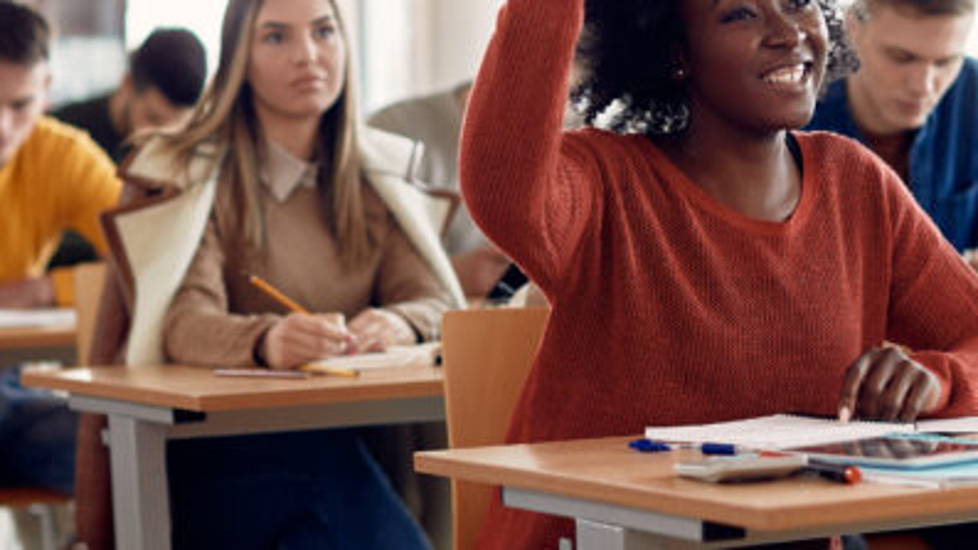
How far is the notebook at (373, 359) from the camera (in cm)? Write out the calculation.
Edges: (305, 369), (438, 352)
Physical size ≈ 20.7 cm
Apparent size = √((438 − 305)² + (369 − 352)²) = 134 px
Focal length ≈ 2160 px
Depth = focal length × physical size / apparent size = 2160 × 20.7 / 134 = 333.7 cm
